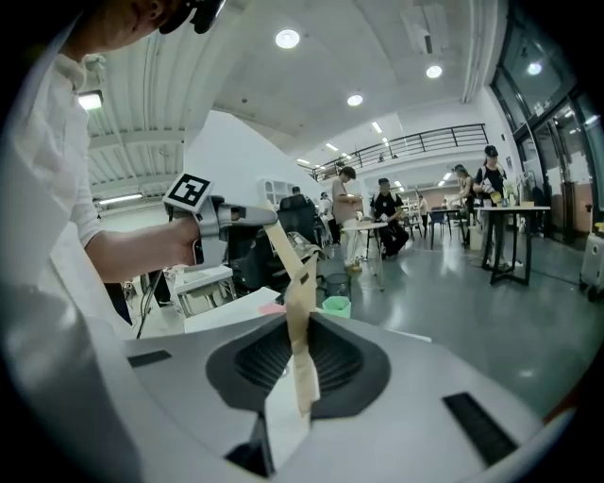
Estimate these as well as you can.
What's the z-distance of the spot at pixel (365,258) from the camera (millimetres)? approx. 2404 millimetres
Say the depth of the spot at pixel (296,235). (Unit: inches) approx. 65.1 inches
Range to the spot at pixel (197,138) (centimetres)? approx. 136.1 centimetres
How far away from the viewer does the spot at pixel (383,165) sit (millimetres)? approx. 4690 millimetres
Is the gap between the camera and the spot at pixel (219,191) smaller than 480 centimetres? yep
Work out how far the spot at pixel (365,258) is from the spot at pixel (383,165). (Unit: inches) approx. 176.4 inches
